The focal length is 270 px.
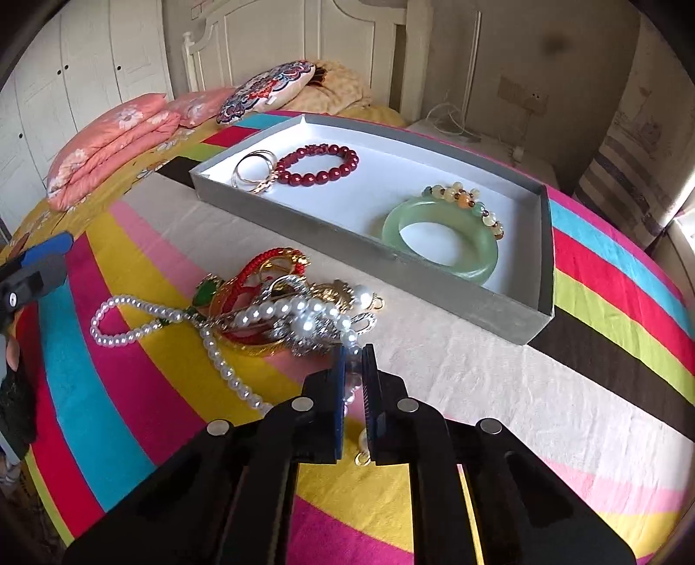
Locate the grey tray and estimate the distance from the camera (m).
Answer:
(369,257), 0.150 m

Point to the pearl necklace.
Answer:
[217,352]

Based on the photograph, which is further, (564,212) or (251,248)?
(564,212)

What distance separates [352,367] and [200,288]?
4.27 inches

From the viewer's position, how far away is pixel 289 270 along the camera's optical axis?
0.154 metres

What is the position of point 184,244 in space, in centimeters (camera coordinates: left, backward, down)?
(13.2, -18.5, -3.5)

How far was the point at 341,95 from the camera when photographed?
75.0 cm

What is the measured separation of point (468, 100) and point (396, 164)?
2.388 ft

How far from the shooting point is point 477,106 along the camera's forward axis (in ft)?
2.291

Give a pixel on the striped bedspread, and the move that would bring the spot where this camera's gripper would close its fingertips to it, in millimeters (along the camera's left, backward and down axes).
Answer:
(478, 373), offset (-67, 4, 9)

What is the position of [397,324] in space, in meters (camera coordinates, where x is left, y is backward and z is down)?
(-0.026, -0.144, 0.020)

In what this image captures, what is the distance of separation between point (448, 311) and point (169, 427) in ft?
0.553

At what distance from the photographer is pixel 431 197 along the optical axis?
6.90 inches

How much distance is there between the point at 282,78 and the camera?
60.7 centimetres

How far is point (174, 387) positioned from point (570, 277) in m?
0.292

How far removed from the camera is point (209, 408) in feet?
0.370

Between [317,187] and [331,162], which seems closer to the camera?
[317,187]

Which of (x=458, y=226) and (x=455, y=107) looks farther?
(x=455, y=107)

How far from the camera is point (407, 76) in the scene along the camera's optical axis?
0.709 m

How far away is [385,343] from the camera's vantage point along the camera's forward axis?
0.138 m
